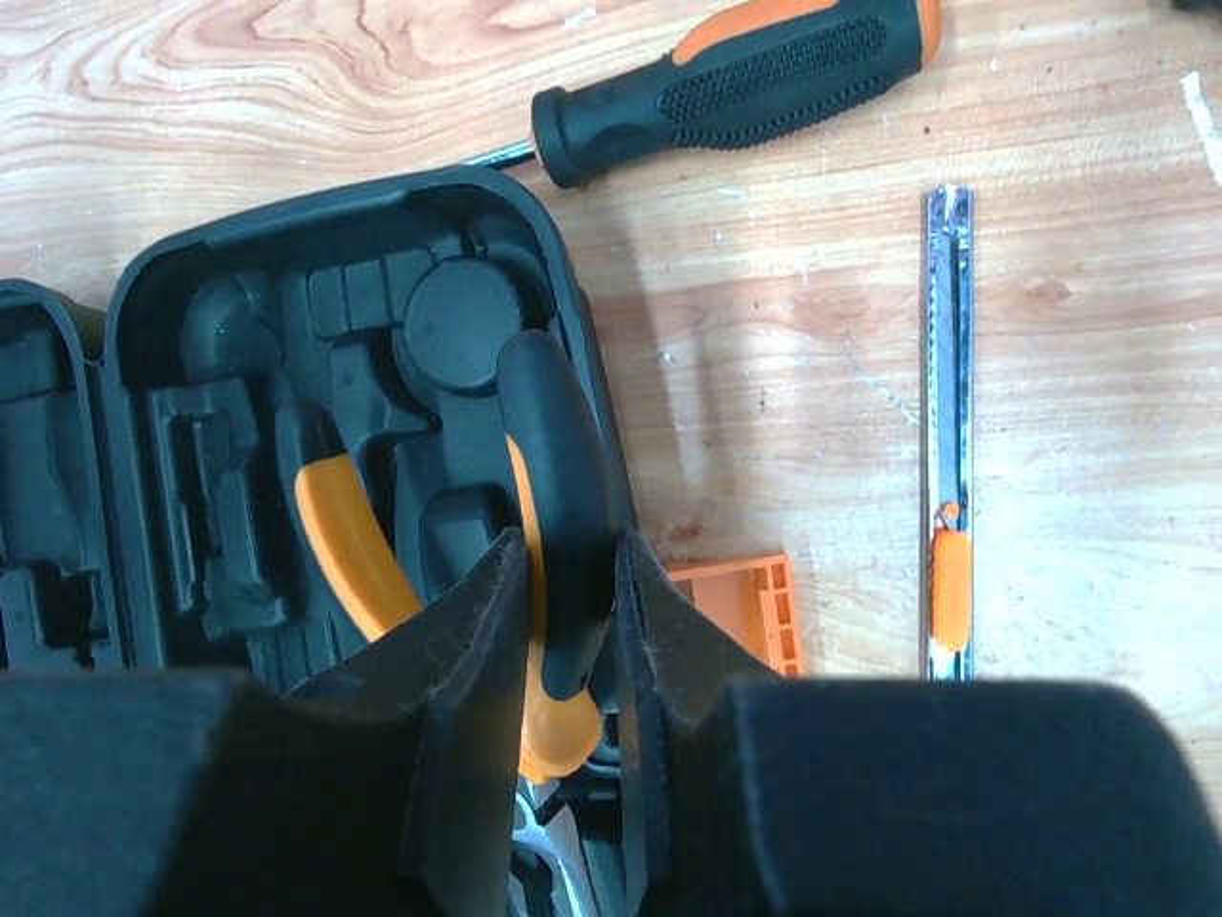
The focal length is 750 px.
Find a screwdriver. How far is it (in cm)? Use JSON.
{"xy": [770, 67], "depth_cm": 16.6}
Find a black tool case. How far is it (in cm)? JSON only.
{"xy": [371, 300], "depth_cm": 22.0}
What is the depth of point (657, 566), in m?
0.124
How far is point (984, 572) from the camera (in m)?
0.182
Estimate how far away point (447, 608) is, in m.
0.103
